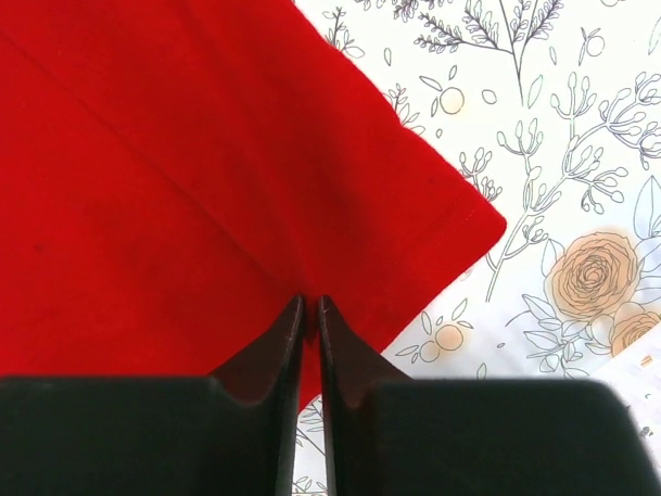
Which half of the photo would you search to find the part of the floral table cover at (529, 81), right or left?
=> Right.
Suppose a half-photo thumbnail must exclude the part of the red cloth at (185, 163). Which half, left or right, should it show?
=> Right.
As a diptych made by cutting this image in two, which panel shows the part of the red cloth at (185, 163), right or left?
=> Left.
